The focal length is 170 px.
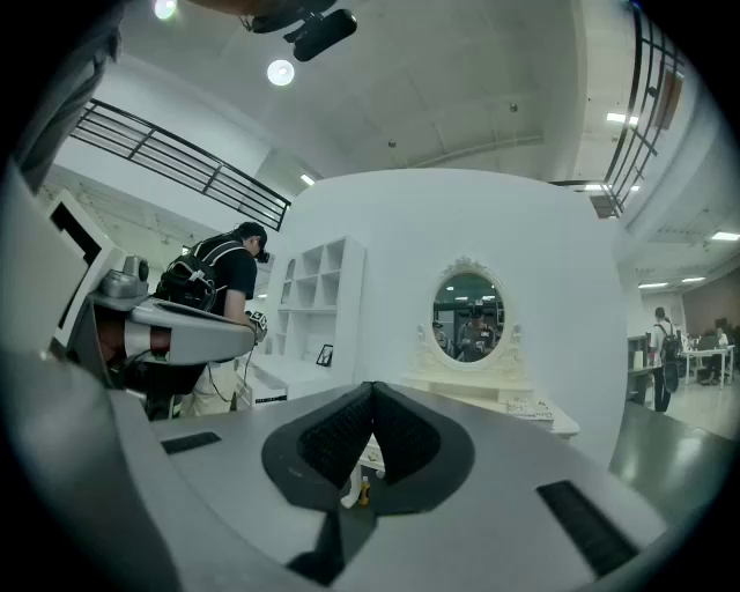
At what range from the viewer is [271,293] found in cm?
230.2

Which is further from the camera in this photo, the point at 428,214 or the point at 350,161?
the point at 350,161

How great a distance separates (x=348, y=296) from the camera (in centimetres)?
134.4

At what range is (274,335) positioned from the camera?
1.69 meters

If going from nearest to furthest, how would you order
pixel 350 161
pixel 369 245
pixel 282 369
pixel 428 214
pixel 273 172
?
pixel 282 369
pixel 428 214
pixel 369 245
pixel 273 172
pixel 350 161

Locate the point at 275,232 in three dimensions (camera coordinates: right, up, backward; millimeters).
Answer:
(-1776, 1205, -2834)

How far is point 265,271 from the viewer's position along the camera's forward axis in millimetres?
3377

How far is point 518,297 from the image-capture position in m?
0.84

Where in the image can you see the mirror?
[468,313]

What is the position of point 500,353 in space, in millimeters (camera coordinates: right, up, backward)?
(701, -300, -819)

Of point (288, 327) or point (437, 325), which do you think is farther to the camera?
point (288, 327)

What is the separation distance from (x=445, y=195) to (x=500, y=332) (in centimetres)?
111.4

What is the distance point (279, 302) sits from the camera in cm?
176.9

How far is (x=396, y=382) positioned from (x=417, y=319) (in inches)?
18.10

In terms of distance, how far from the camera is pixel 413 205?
140.2cm

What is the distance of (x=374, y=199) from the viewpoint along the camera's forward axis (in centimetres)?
168.7

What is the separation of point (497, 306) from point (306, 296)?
5.301 ft

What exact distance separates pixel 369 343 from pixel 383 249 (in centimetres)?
79.8
